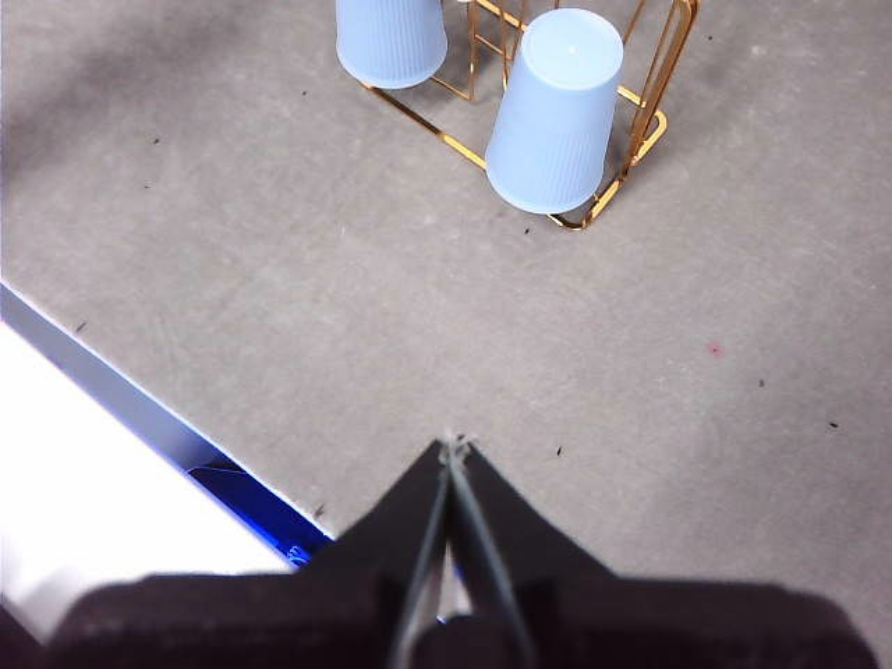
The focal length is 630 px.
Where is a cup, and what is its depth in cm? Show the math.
Position in the image: (547, 149)
Edge pixels: (505, 94), (611, 127)
Apparent size = sqrt((611 - 505)^2 + (127 - 94)^2) = 111 px
Actual size ≈ 6.8 cm
Depth = focal length * actual size / apparent size = 630 * 6.8 / 111 = 38.6 cm
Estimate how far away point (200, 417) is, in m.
0.425
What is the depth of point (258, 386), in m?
0.434
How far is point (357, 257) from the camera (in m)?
0.465
